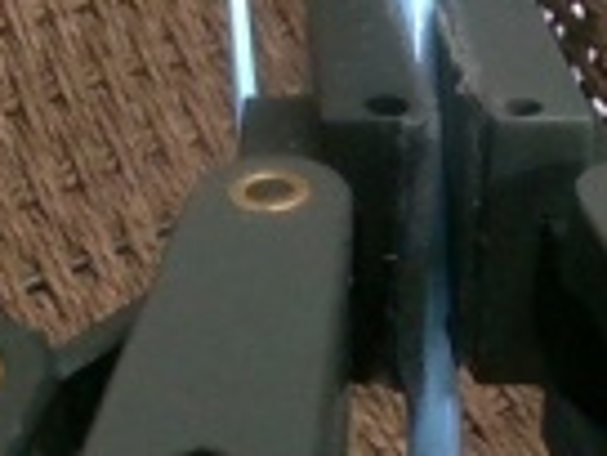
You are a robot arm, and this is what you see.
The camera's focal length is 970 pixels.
I'd like the distance from the camera to the point at (296, 252). Reply in plain English. -> 7 cm, roughly.
How far from the camera would you say the point at (515, 11) is? Reply in plain English. -> About 10 cm from the camera.
What distance is the point at (332, 266) from the camera at? Reply in plain English. -> Its depth is about 7 cm.
At what distance from the camera does the point at (64, 15) appear? Reply in plain English. -> Looks like 27 cm.
What's the distance between the point at (604, 2) and the point at (296, 252)? Reply in plain English. -> 22 cm
For the log: distance between the point at (332, 266) and the point at (64, 15)? Reply in plain English. -> Around 22 cm, point to point.
Q: distance between the point at (225, 60) and the point at (515, 11)? Reply in plain English. -> It's about 18 cm.
Distance of the point at (604, 2) from the lens? Reply in plain English. -> About 26 cm from the camera.
